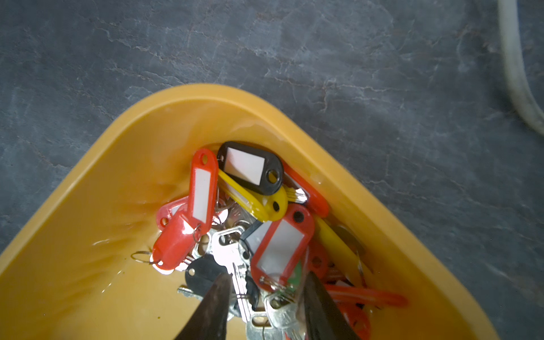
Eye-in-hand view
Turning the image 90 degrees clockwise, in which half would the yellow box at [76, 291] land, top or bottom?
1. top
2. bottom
1.
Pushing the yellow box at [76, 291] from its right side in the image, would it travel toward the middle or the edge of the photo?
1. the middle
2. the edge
2.
